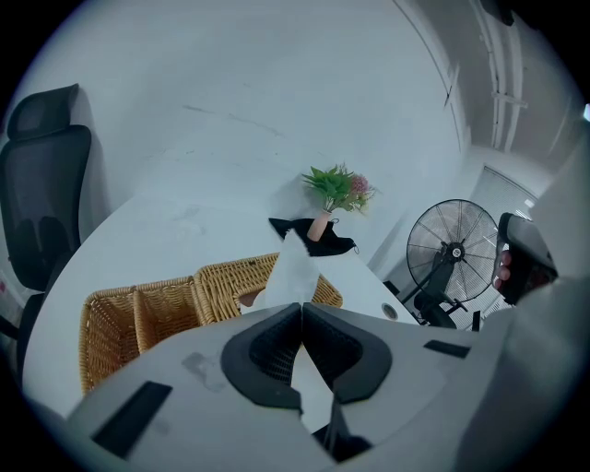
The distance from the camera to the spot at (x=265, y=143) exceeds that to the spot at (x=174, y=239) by 12cm.
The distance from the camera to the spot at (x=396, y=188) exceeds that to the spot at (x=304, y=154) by 32cm.
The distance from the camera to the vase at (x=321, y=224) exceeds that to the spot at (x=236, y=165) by 13cm.
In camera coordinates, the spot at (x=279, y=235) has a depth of 48cm.
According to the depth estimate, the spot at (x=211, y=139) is 33cm from the camera.
